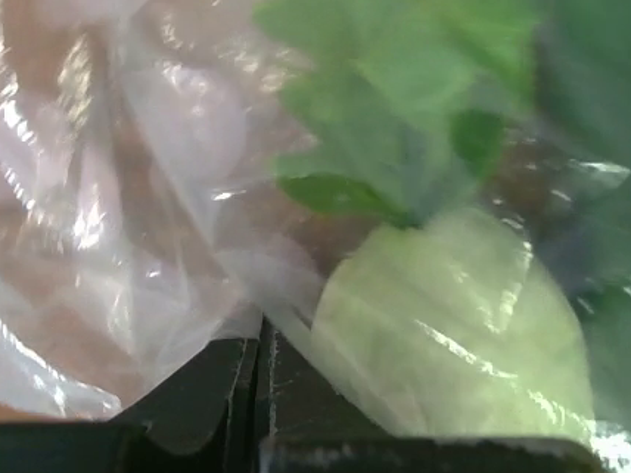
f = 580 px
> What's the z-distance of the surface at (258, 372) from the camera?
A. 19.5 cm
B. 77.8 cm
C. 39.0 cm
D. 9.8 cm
D.
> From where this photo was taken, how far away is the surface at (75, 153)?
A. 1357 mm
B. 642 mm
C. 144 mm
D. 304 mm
C.
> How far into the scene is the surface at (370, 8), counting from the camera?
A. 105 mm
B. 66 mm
A.
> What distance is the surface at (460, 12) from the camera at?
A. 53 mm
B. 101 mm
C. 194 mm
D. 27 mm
B.
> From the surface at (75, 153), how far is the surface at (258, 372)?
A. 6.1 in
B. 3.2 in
B.
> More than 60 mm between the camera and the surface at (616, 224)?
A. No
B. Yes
B.
